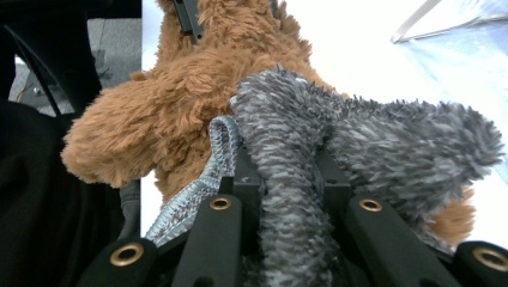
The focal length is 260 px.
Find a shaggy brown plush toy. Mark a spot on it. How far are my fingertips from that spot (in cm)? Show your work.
Where the fingertips would meet: at (274, 158), depth ≈ 11.2 cm
Shaggy brown plush toy: at (138, 134), depth ≈ 11.7 cm
Forward = object depth - fingertip depth = 11.7 - 11.2 = 0.5 cm
Right of the fingertips ≈ -6.1 cm
Down from the fingertips ≈ -1.1 cm
Total distance = sqrt(forward^2 + right^2 + down^2) = sqrt(0.5^2 + (-6.1)^2 + (-1.1)^2) = 6.2 cm
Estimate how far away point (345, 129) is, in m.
0.096
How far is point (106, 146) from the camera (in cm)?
11.6
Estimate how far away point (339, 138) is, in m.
0.095
